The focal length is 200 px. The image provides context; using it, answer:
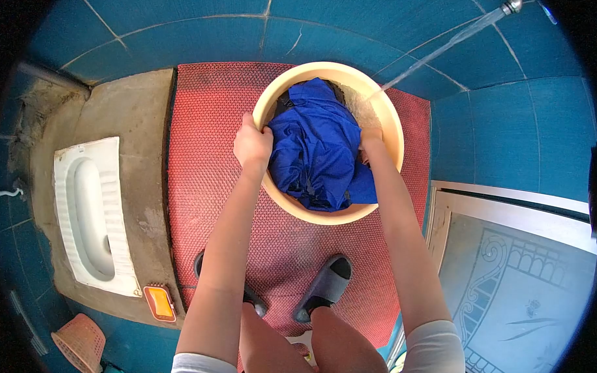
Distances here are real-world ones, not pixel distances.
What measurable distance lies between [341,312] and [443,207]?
539mm

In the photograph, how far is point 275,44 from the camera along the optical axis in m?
0.37

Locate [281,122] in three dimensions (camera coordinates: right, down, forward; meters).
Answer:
(-0.035, -0.131, 0.399)

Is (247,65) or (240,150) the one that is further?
(247,65)

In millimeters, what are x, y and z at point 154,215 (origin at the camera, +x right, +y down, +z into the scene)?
(-372, 71, 418)

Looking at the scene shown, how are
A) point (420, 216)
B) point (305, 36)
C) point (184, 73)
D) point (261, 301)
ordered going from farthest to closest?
point (420, 216), point (261, 301), point (184, 73), point (305, 36)

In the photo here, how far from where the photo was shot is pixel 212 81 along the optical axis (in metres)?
0.45

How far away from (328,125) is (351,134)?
52 mm

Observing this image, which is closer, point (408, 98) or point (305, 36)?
point (305, 36)

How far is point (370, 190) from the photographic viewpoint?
43.2 cm

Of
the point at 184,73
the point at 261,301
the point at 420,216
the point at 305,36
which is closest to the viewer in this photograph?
the point at 305,36

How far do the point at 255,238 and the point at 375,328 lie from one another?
0.68 metres

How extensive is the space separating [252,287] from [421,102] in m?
0.84

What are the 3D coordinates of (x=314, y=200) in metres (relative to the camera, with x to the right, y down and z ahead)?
(0.036, 0.032, 0.456)

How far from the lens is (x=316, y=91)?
0.40m

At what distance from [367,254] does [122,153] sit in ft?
2.63

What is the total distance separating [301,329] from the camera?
0.57m

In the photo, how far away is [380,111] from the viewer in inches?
18.28

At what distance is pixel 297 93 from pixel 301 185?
0.20m

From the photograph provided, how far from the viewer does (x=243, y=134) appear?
0.35 m

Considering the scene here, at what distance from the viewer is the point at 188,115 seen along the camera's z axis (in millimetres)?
448

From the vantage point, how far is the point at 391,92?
1.860ft

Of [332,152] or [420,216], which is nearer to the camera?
[332,152]
